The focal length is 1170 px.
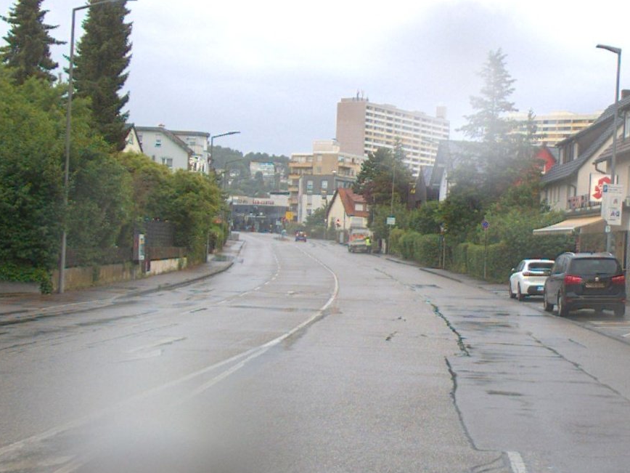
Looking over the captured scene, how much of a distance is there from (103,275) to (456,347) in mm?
24534

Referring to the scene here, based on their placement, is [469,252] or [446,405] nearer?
[446,405]

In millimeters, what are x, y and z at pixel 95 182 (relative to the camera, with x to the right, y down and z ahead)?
(-7030, -1676, 38875)

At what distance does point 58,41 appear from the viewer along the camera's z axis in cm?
7621

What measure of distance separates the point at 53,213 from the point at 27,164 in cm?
161

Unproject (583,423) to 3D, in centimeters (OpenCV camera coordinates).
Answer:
(260, 174, 1117)

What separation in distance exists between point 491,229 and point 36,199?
33942mm

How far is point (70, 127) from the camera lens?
3695 cm

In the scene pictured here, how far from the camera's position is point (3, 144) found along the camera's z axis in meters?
36.0

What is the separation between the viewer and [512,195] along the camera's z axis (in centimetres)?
6878

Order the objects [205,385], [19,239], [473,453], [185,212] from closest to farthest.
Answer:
[473,453], [205,385], [19,239], [185,212]

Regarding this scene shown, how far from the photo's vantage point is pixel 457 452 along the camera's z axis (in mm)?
9574

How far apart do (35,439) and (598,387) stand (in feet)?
24.4

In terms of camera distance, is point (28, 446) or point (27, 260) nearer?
point (28, 446)

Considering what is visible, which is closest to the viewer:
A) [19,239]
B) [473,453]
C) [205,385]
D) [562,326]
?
[473,453]

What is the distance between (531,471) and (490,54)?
7276cm

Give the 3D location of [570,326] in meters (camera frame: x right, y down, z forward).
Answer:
(6.02, 2.03, 27.27)

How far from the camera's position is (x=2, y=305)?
29.3 metres

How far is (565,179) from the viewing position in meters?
68.2

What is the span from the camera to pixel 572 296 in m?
31.8

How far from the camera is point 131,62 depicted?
58427 millimetres

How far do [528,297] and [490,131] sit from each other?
123 ft

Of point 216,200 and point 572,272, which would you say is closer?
point 572,272
